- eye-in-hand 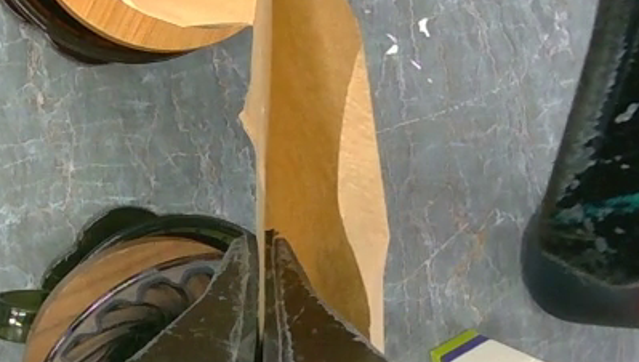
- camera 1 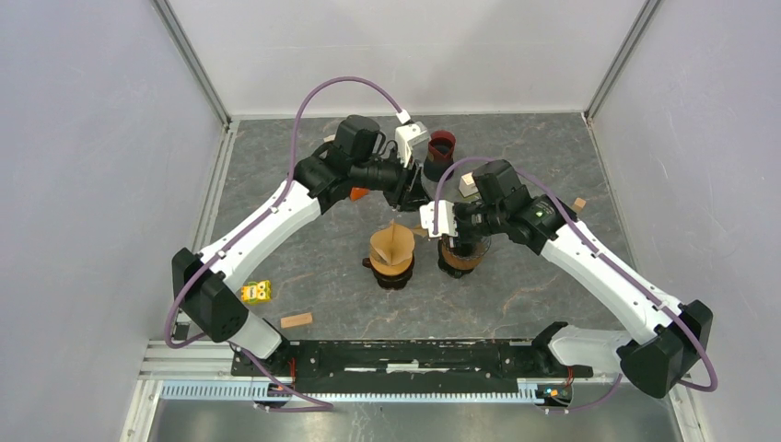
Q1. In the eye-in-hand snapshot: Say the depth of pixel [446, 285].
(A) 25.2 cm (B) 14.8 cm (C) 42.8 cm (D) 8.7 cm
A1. C

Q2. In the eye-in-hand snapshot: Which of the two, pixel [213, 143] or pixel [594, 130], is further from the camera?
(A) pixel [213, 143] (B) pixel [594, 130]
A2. A

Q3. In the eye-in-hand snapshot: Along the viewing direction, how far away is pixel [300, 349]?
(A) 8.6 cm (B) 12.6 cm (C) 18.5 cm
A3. A

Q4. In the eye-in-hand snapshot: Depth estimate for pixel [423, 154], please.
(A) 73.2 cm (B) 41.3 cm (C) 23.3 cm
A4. B

